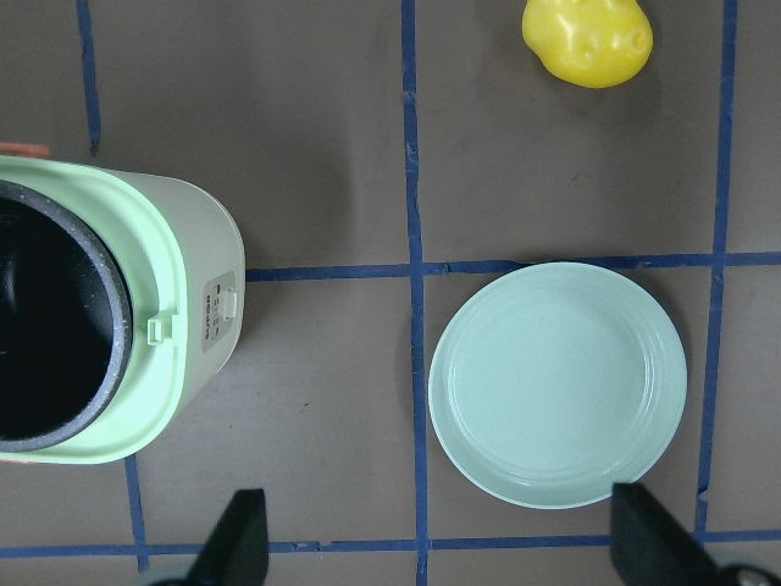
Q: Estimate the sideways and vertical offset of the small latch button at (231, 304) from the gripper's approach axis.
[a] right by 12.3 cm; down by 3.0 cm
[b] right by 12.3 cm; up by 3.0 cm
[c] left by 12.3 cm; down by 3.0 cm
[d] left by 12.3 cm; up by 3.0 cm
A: [d]
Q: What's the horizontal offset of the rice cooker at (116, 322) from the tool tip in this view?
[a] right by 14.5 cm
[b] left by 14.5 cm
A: [b]
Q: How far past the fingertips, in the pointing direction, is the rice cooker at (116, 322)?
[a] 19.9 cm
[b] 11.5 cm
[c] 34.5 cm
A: [b]
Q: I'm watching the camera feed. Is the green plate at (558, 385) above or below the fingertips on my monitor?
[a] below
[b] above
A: [b]
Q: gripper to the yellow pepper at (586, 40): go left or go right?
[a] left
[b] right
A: [b]
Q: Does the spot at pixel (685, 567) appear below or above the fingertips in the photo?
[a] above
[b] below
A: [b]
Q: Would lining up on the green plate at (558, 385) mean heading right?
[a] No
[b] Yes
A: [b]
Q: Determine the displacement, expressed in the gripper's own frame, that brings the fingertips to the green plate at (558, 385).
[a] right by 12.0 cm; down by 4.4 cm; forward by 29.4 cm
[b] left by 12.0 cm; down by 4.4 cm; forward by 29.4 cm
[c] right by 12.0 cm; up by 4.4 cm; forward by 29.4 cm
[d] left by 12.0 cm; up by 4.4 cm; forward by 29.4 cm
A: [a]
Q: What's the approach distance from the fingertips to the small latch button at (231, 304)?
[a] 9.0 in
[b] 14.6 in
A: [a]
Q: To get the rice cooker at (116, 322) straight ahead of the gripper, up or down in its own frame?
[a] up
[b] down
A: [a]
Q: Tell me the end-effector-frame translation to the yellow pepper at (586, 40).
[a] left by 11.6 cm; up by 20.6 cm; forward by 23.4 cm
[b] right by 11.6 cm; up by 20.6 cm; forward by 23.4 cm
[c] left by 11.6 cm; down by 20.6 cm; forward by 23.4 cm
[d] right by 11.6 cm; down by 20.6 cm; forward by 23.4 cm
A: [b]
